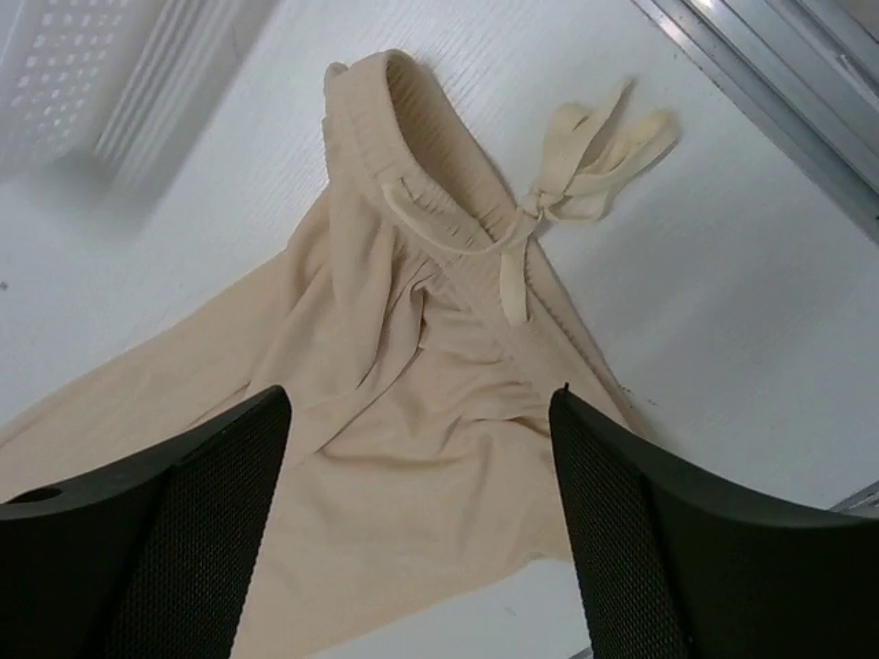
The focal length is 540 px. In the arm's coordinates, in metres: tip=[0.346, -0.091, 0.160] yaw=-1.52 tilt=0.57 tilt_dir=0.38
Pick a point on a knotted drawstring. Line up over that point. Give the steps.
Knotted drawstring: pixel (566, 179)
Spot straight below the gripper: (484, 275)
Error right in the image ≈ 0.039 m
Error up in the image ≈ 0.049 m
Image right, in the arm's axes = (cos(yaw), sin(yaw)) = (cos(-1.52), sin(-1.52)) = (0.051, -0.999)
Image up, in the arm's axes = (-sin(yaw), cos(yaw)) = (0.999, 0.051)
Move = error right * image right + error up * image up = 0.039 * (0.051, -0.999) + 0.049 * (0.999, 0.051) = (0.051, -0.036) m
New position = tip + move = (0.346, -0.091) + (0.051, -0.036) = (0.397, -0.127) m
Distance to move = sqrt(0.051^2 + (-0.036)^2) = 0.062 m
Lined up before moving (within 0.02 m)? 0.062 >= 0.02, so no
